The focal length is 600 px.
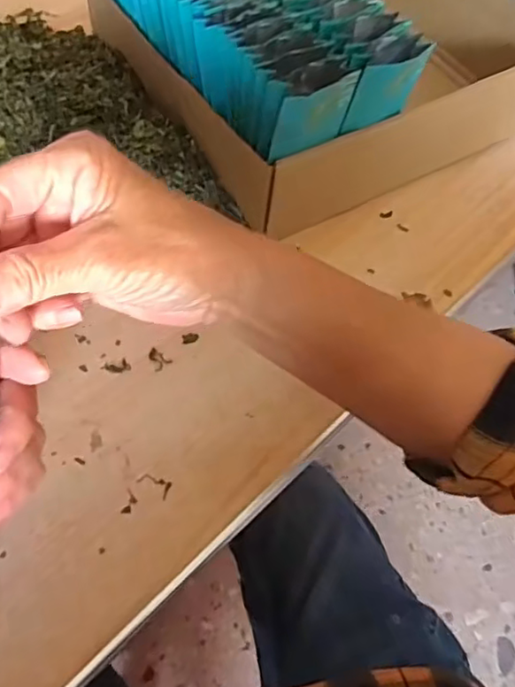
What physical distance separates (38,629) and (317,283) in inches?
8.99

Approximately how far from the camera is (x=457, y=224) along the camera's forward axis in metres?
0.485

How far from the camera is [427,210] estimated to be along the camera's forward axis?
488mm

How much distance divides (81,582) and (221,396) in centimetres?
13.3

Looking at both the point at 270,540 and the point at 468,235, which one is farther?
the point at 270,540

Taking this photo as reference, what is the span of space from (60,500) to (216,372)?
0.122 meters

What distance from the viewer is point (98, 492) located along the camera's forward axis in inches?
13.63

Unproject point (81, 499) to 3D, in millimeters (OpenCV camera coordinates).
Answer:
(-101, 88, 342)

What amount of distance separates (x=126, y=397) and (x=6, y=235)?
166 millimetres

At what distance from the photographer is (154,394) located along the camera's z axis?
38.4cm

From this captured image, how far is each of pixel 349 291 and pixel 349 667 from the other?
37.5cm

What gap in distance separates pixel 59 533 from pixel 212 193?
0.857ft

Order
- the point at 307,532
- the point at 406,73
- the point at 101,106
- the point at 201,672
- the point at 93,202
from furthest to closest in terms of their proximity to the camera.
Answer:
the point at 201,672 > the point at 307,532 > the point at 101,106 > the point at 406,73 > the point at 93,202

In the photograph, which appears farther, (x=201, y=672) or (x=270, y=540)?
(x=201, y=672)

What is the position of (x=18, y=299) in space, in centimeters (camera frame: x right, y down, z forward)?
(-8.9, -1.6, 21.4)

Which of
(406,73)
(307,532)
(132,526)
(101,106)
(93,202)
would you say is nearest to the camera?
(93,202)

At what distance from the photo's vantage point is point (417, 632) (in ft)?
1.746

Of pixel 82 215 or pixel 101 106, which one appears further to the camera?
pixel 101 106

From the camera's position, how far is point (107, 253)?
218 mm

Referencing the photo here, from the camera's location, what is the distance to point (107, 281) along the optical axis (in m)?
0.221

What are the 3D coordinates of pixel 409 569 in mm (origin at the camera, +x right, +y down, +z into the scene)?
(257, 388, 1101)

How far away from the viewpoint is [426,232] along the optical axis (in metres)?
0.476

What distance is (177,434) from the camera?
0.371 metres
